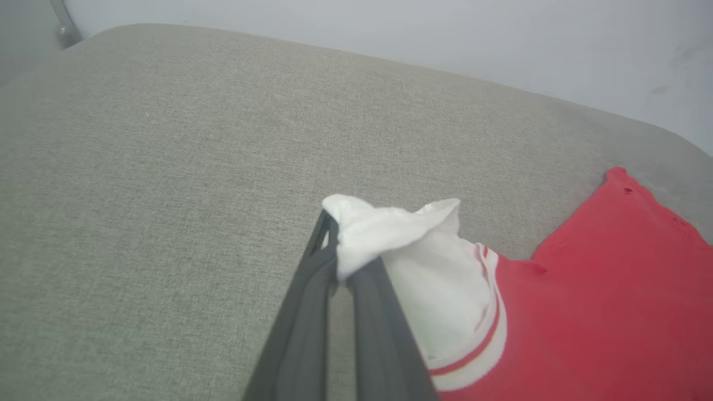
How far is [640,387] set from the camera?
16.3 cm

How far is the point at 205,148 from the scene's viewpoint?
0.235 meters

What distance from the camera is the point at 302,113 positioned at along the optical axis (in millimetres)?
288

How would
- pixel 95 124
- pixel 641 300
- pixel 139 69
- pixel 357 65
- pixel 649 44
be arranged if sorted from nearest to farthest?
pixel 641 300 < pixel 95 124 < pixel 139 69 < pixel 357 65 < pixel 649 44

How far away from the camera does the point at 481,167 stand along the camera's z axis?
0.917 ft

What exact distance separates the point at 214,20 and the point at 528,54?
704 millimetres

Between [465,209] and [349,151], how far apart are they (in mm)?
118

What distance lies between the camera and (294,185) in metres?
0.225

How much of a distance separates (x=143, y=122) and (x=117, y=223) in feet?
0.362

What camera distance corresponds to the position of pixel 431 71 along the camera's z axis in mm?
442

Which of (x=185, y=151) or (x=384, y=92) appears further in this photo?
(x=384, y=92)

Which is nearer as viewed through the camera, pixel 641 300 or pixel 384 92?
pixel 641 300

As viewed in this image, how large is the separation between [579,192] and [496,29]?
450mm

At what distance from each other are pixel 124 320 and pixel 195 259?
4.8 cm

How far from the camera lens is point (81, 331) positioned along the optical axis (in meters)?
0.142

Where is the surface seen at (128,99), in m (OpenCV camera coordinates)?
(-0.225, -0.091, 0.264)

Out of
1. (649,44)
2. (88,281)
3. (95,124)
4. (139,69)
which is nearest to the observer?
(88,281)

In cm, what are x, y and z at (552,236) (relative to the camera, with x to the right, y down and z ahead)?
(17.2, 4.0, 23.4)

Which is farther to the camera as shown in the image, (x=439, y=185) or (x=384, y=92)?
(x=384, y=92)

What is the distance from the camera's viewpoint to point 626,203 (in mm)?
276

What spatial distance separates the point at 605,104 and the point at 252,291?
35.75 inches

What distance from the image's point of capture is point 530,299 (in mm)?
196

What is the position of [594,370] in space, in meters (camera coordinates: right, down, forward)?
(0.157, 0.118, 0.169)
